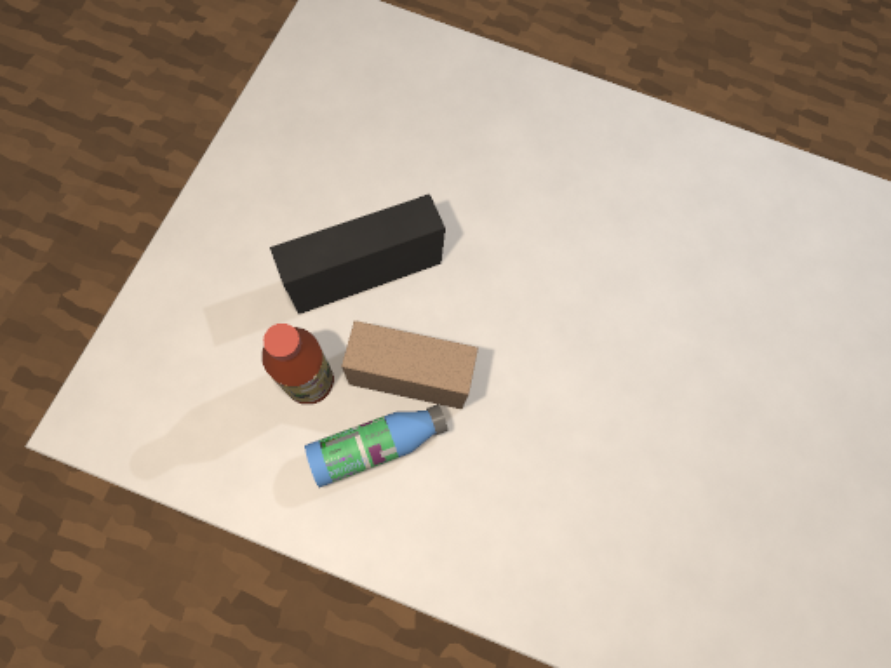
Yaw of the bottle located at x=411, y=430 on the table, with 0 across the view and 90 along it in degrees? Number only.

21

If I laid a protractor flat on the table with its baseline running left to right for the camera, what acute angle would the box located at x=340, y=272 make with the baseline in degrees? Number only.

23

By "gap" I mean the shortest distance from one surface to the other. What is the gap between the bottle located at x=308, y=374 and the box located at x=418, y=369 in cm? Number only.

1.7

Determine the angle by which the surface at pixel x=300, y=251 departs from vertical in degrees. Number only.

90

